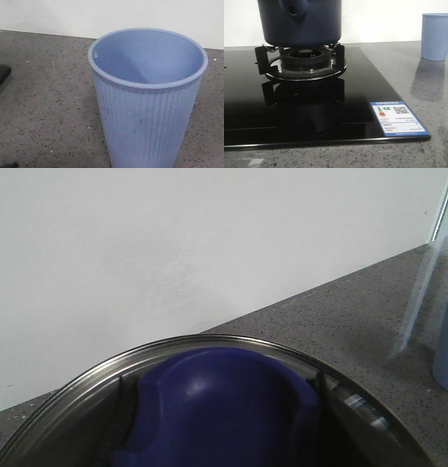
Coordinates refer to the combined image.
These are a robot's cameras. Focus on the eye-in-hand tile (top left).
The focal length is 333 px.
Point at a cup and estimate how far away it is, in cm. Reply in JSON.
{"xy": [146, 101], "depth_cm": 20.5}
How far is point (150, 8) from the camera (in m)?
0.440
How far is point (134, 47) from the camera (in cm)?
26.3
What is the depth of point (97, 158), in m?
0.293
